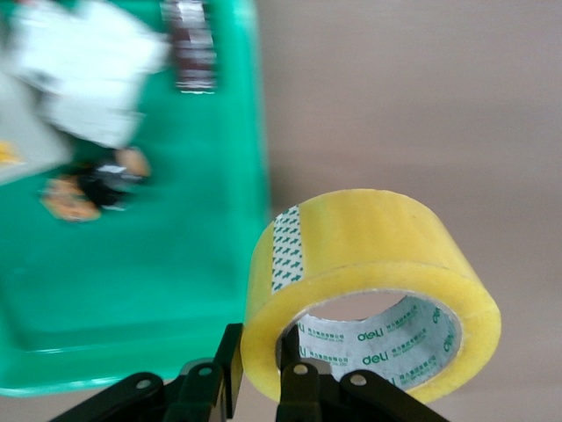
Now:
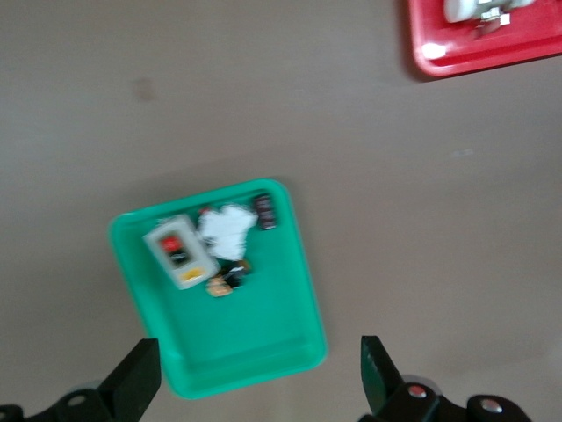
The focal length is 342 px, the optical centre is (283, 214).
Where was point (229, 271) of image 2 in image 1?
[96, 170]
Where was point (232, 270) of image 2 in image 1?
[102, 169]
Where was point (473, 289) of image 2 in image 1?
[525, 285]
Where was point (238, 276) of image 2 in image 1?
[114, 185]
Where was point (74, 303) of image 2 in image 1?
out of view
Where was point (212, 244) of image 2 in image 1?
[46, 95]
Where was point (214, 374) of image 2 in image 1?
[63, 357]
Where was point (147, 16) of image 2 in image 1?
out of view
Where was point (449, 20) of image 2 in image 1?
out of view
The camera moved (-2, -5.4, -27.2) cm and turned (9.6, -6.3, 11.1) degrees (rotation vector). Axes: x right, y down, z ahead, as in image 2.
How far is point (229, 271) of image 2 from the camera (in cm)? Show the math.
Match in image 1: (96, 170)
Lens distortion: small
Corrected for the turn = (96, 170) rotated by (-9.6, 6.3, -11.1) degrees = (143, 259)
Shift in x = 143 - 229 = -86 px
Pixels from centre = 143 - 283 = -140 px
Depth = (focal length × move right - pixels from centre × move ahead) / shift = (342 × (-2) - (-140) × (-27.2)) / (-86) = (-684 - 3808) / (-86) = -4492 / (-86) = 52.2 cm
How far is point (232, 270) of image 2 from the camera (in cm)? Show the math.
Match in image 1: (102, 169)
Lens distortion: small
Corrected for the turn = (102, 169) rotated by (-9.6, 6.3, -11.1) degrees = (148, 257)
Shift in x = 148 - 232 = -84 px
Pixels from centre = 148 - 283 = -135 px
Depth = (focal length × move right - pixels from centre × move ahead) / shift = (342 × (-2) - (-135) × (-27.2)) / (-84) = (-684 - 3672) / (-84) = -4356 / (-84) = 51.9 cm
